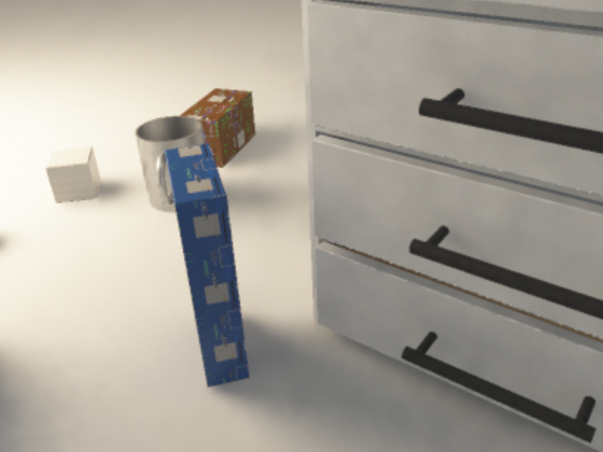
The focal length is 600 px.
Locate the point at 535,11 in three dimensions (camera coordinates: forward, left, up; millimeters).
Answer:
(338, -132, 121)

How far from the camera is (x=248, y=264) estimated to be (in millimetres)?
673

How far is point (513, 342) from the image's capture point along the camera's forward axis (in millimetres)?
440

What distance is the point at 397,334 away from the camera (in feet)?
1.673

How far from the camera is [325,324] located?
0.562 meters

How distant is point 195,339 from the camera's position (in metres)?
0.572

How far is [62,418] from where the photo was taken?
497mm

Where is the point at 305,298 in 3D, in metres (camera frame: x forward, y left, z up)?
(0.618, -0.005, -0.075)

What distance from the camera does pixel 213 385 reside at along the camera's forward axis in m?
0.519

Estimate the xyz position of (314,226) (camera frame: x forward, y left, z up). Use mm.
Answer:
(509, -11, 0)

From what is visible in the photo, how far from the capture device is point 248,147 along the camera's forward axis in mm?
937

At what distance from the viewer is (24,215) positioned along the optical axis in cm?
78.6
